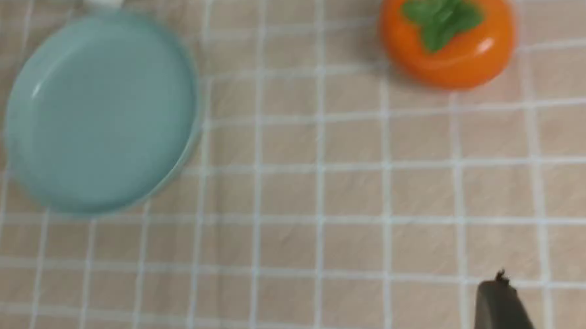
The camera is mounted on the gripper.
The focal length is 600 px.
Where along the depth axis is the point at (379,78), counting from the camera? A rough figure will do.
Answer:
Its depth is about 43 centimeters.
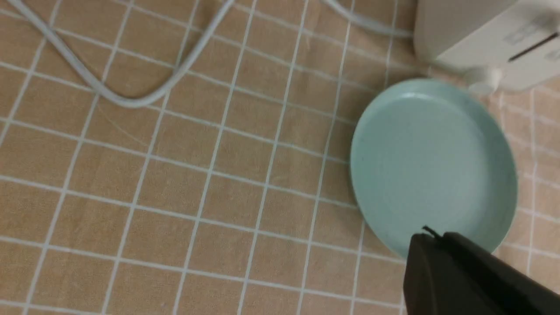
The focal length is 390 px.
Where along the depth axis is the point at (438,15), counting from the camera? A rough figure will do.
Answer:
Its depth is about 36 centimeters.
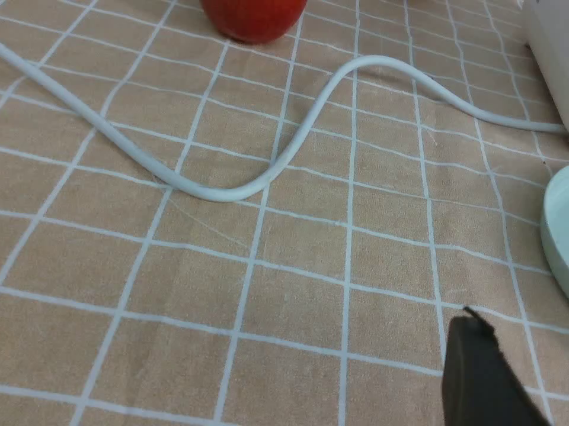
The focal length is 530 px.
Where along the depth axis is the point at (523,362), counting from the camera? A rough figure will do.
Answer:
Its depth is about 26 centimeters.
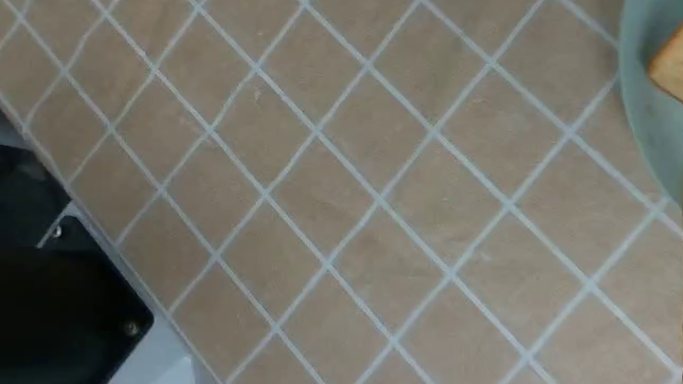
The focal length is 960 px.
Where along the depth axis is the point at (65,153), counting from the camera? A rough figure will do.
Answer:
Its depth is about 56 centimeters.
